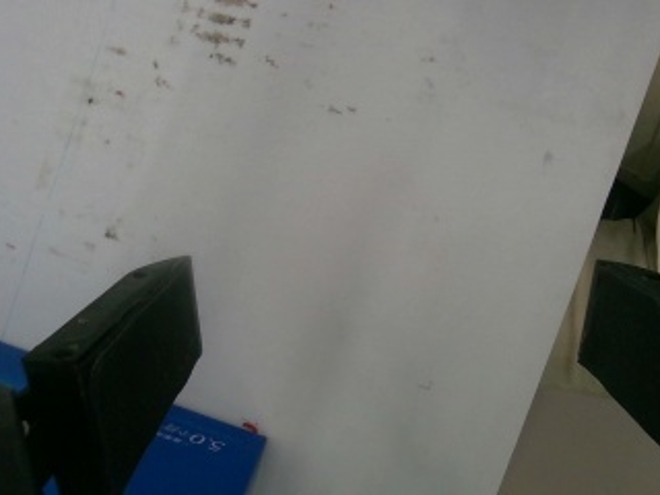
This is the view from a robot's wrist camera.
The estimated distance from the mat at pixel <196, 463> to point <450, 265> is 164 mm.
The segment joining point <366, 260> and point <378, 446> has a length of 105 mm.
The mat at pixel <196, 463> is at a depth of 215 mm.
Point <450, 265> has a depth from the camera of 246 mm.
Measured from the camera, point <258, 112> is 249 mm away.
